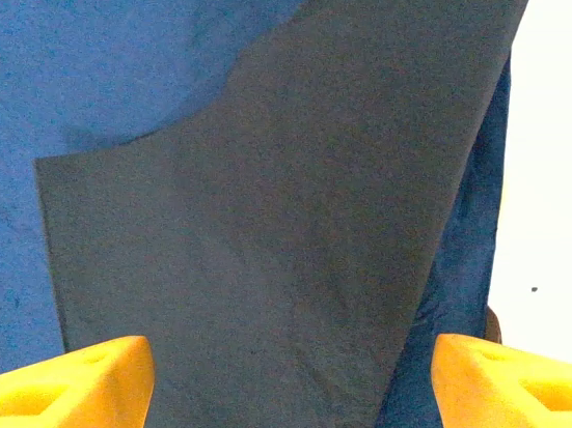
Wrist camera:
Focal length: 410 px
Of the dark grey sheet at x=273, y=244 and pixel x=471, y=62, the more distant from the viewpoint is the dark grey sheet at x=273, y=244.
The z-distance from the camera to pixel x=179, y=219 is 14.6 cm.
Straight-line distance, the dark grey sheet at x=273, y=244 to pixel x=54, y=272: 9.0 cm.
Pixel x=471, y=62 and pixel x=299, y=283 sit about 8.5 cm from each other.
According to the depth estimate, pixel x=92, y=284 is 15.5 cm from the camera.
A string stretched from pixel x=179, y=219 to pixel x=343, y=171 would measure 6.1 cm.
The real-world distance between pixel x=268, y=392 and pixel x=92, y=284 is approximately 7.7 cm.
